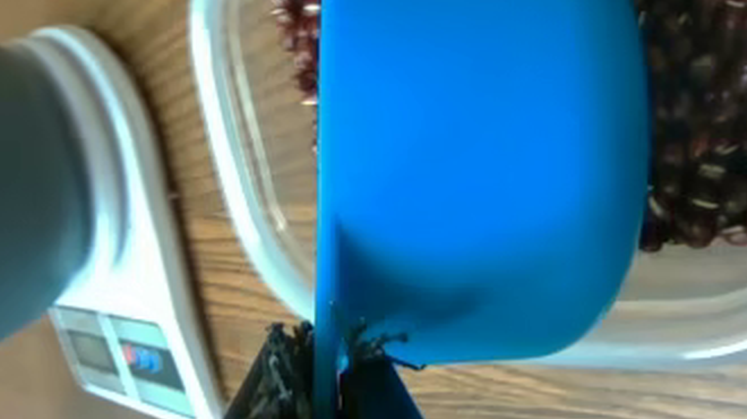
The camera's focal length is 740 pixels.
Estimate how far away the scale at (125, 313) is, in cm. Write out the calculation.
Real size ≈ 21.8 cm
Opposite edges: (53, 28), (150, 415)
Size in the image = √((150 − 53)² + (415 − 28)²) = 399 px
Distance = focal length × real size / size in the image = 740 × 21.8 / 399 = 40.4 cm
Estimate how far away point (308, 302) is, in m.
0.196
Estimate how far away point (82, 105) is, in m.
0.353
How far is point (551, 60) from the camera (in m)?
0.105
